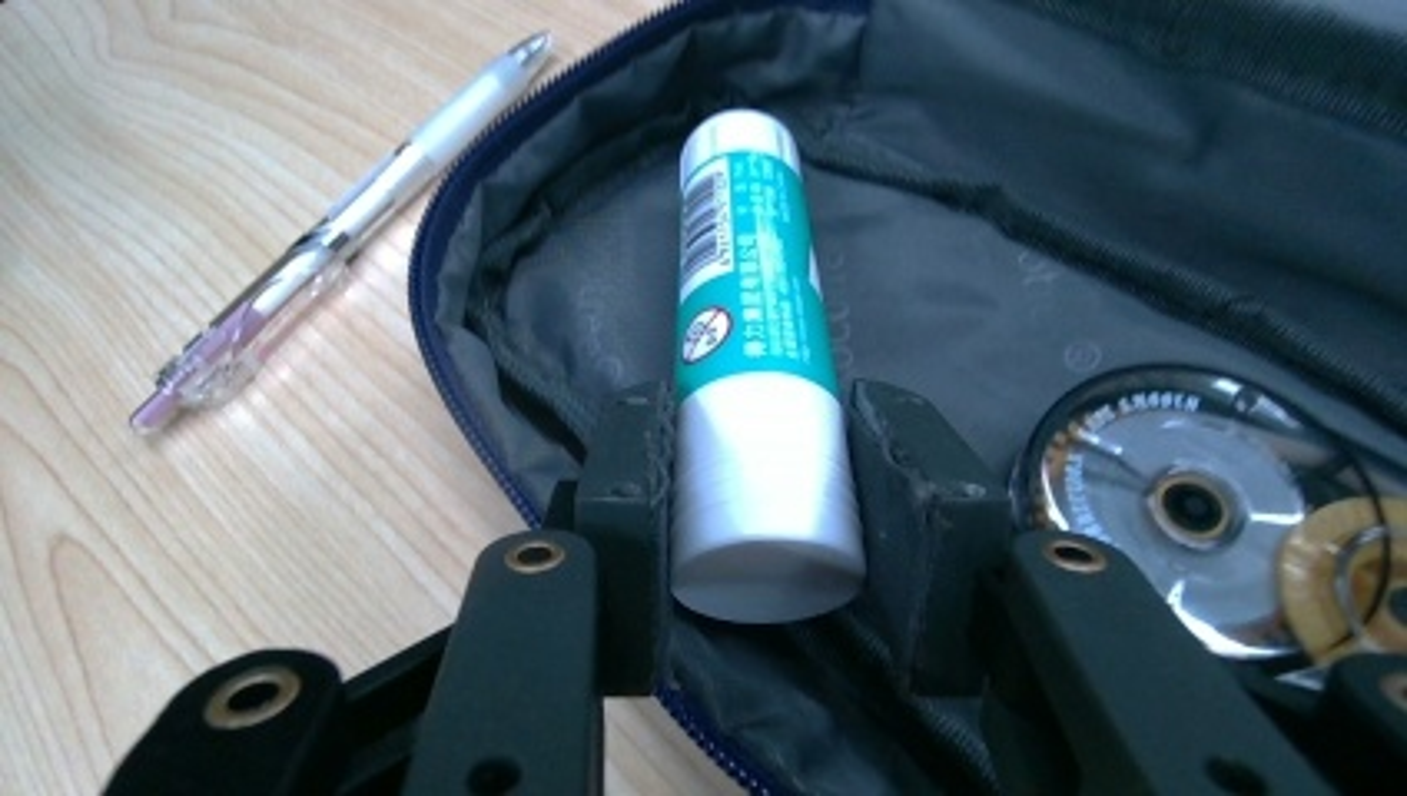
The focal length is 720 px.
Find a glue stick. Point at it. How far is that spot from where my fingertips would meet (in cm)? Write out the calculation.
Where the fingertips would meet: at (759, 439), depth ≈ 11.2 cm
Glue stick: at (764, 535), depth ≈ 7.9 cm
Forward = object depth − fingertip depth = 7.9 − 11.2 = -3.3 cm
Right of the fingertips ≈ -0.2 cm
Down from the fingertips ≈ 0.9 cm
Distance = √(forward² + right² + down²) = √((-3.3)² + (-0.2)² + 0.9²) = 3.4 cm
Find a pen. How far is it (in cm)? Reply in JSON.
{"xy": [207, 373], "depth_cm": 16.9}
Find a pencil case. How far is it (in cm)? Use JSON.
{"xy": [1106, 170], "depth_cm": 13.5}
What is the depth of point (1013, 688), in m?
0.068
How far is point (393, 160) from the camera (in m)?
0.189
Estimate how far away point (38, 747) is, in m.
0.141
